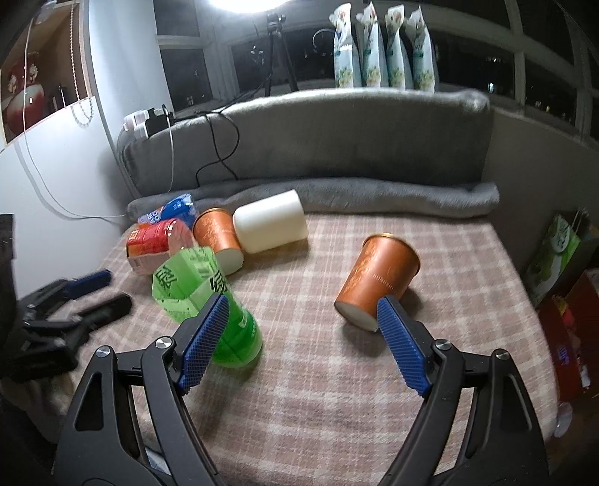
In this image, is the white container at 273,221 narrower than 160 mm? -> Yes.
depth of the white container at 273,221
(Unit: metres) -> 0.305
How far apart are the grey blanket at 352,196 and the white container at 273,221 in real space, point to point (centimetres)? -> 14.3
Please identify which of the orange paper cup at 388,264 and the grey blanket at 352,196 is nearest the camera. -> orange paper cup
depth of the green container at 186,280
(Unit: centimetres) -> 18.1
